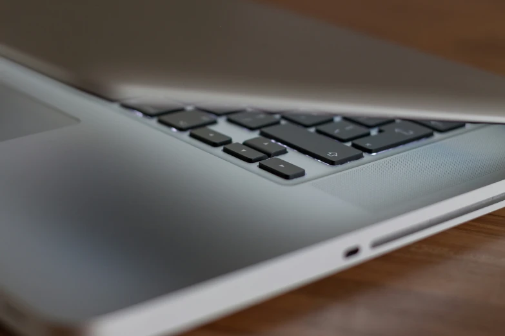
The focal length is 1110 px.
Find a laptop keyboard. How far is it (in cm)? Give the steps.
Location: (289, 133)
Endpoints: (122, 105), (465, 125)
Apparent size = sqrt((465 - 122)^2 + (125 - 105)^2) = 344 px
Physical size ≈ 13.8 cm
Depth = focal length * physical size / apparent size = 1110 * 13.8 / 344 = 44.5 cm
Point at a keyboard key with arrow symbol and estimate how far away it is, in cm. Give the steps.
Location: (393, 136)
Endpoints: (353, 146), (430, 129)
Apparent size = sqrt((430 - 353)^2 + (146 - 129)^2) = 79 px
Physical size ≈ 3.1 cm
Depth = focal length * physical size / apparent size = 1110 * 3.1 / 79 = 43.6 cm
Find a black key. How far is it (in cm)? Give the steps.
Location: (312, 144)
Endpoints: (263, 129), (361, 157)
Apparent size = sqrt((361 - 263)^2 + (157 - 129)^2) = 102 px
Physical size ≈ 4.0 cm
Depth = focal length * physical size / apparent size = 1110 * 4.0 / 102 = 43.5 cm
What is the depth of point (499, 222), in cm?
41.7
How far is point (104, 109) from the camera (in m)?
0.460
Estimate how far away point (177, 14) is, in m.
0.422
